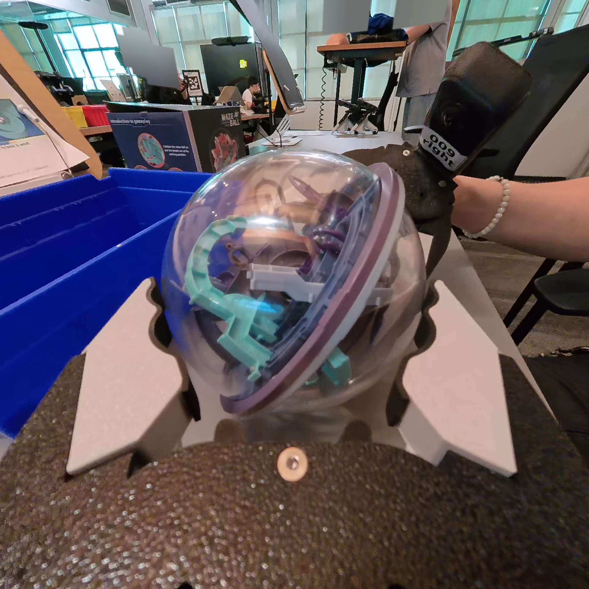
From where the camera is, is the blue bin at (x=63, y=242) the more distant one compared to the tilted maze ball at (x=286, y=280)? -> Yes
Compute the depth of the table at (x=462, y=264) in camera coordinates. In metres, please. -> 0.326 m.
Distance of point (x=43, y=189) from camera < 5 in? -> No
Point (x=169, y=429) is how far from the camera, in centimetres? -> Depth: 6.3 cm.
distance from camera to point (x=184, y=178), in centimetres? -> Looks like 33.0 cm.
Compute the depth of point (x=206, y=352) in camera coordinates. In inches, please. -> About 4.4 in from the camera.
